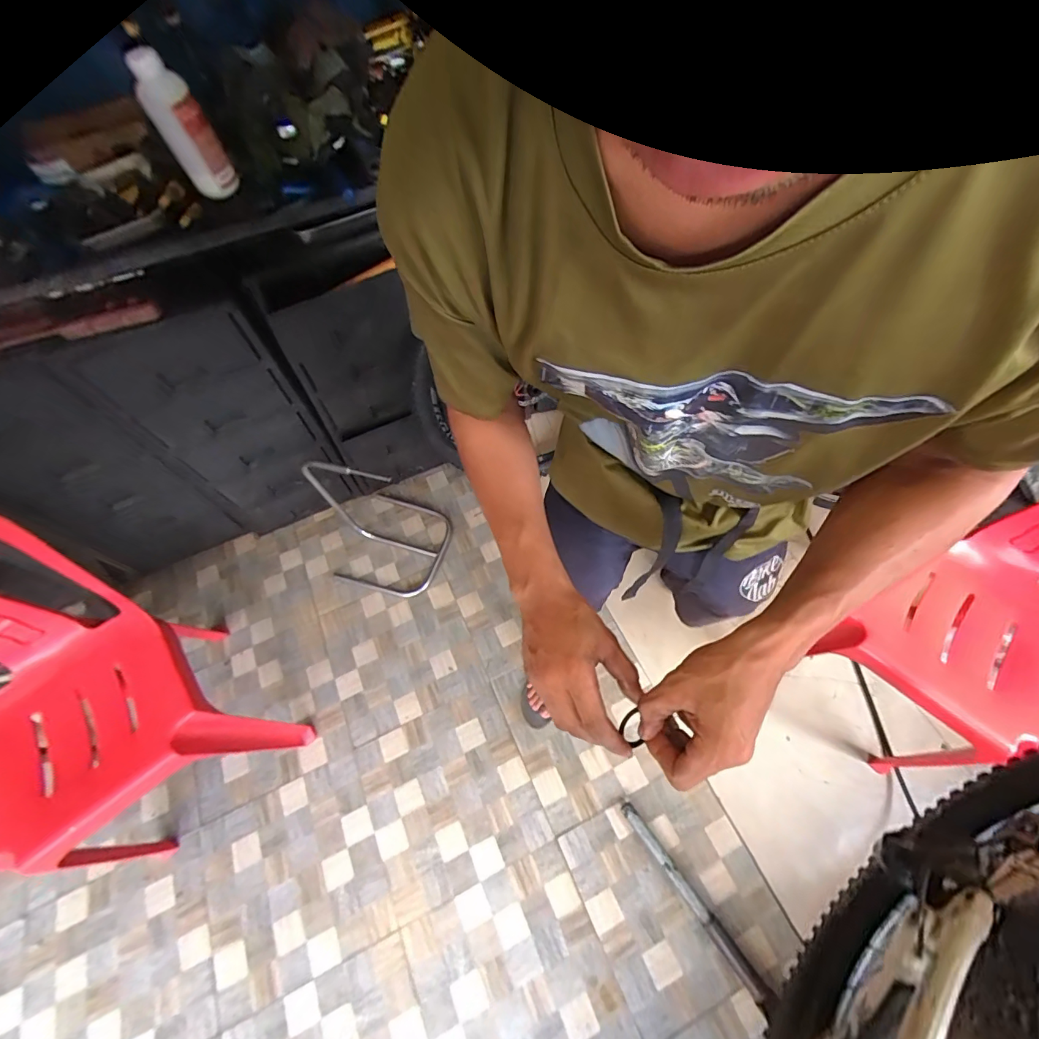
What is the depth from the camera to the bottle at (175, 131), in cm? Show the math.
Opposite edges: (133, 46), (225, 200)
Actual span across the view ≈ 29.0 cm
Apparent span = sqrt((225 - 133)^2 + (200 - 46)^2) = 179 px
Focal length ≈ 450 px
Depth = focal length * actual span / apparent span = 450 * 29.0 / 179 = 72.9 cm
